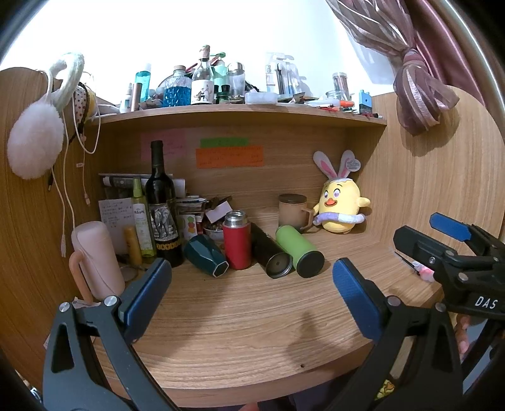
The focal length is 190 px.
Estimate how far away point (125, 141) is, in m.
0.488
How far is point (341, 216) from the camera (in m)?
0.520
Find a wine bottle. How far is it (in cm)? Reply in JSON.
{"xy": [162, 202], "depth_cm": 38.3}
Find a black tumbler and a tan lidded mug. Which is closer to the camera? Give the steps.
Black tumbler: at (270, 255), depth ≈ 38.4 cm
Tan lidded mug: at (294, 211), depth ≈ 57.2 cm
Depths: 38.4 < 57.2
Closer to the camera: black tumbler
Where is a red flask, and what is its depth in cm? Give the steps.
Position in the image: (236, 239)
Edge pixels: (235, 210), (239, 270)
Size in the image = sqrt((239 - 235)^2 + (270 - 210)^2) = 60 px
Actual size ≈ 13.5 cm
Distance = focal length * actual size / size in the image = 190 * 13.5 / 60 = 42.8 cm
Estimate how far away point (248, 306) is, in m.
0.312
